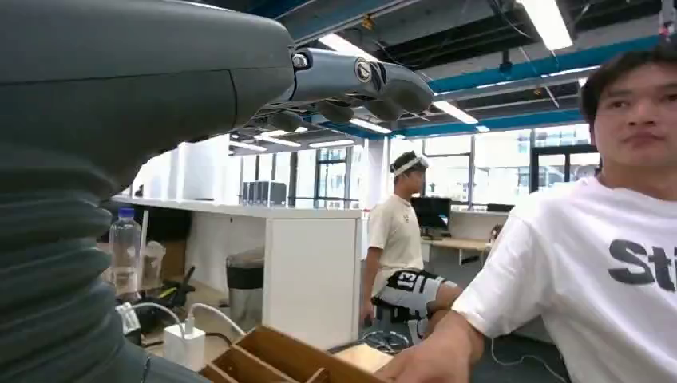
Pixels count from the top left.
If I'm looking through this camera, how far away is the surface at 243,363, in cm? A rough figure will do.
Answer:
The distance from the camera to the surface at 243,363 is 29 cm.
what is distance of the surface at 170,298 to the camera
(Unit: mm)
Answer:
The surface at 170,298 has a depth from the camera of 642 mm.
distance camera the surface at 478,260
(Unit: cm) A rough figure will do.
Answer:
Measured from the camera, the surface at 478,260 is 226 cm away.
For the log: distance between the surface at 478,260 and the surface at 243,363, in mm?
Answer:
The straight-line distance between the surface at 478,260 and the surface at 243,363 is 2214 mm.
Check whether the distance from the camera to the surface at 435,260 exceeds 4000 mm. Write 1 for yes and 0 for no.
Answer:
0
